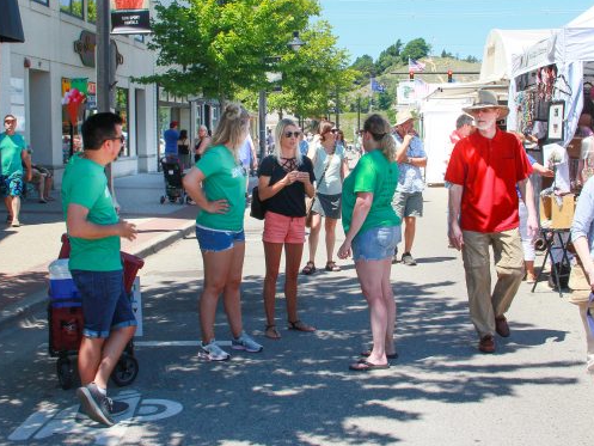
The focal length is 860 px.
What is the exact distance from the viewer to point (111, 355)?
16.4 ft

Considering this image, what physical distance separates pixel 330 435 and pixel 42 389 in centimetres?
207

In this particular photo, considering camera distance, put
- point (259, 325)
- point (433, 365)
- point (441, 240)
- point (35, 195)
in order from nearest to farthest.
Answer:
point (433, 365) < point (259, 325) < point (441, 240) < point (35, 195)

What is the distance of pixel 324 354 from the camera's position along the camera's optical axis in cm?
641

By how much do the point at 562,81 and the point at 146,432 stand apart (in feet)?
20.1

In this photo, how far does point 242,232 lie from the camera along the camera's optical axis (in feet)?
20.8

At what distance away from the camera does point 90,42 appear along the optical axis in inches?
954

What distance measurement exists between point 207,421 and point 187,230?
9.26 metres

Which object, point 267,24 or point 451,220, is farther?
point 267,24

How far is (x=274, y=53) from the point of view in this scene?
84.9ft

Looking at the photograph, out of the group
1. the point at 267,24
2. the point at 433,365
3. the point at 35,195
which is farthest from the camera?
the point at 267,24

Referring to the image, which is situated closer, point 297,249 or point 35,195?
point 297,249

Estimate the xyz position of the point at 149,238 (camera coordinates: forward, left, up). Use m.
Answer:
(12.65, 2.15, -0.22)

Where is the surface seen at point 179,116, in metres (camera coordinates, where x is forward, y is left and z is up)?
(37.97, 5.17, 4.70)

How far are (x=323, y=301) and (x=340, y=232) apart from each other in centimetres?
605

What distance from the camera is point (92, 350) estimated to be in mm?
4925

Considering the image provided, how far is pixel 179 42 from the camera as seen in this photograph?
77.6ft

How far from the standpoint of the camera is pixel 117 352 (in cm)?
503

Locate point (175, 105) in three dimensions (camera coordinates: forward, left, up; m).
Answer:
(36.11, 5.12, 4.92)

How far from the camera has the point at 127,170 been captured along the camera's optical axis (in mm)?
28438

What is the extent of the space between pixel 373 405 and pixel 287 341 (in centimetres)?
168

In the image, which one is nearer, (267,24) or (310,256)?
(310,256)

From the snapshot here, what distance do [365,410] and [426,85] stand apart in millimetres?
33786
